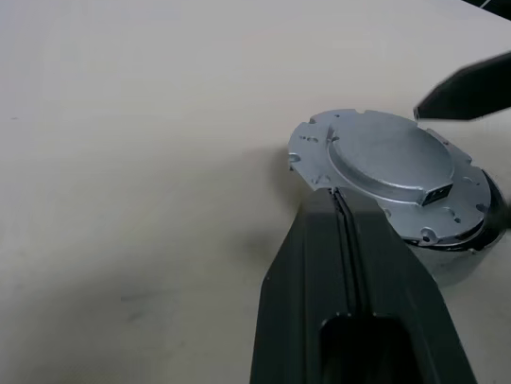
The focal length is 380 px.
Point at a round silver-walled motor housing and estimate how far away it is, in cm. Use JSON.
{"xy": [427, 185], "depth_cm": 14.7}
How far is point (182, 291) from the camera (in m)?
0.123
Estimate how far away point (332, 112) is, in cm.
18.6
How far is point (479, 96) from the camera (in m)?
0.175
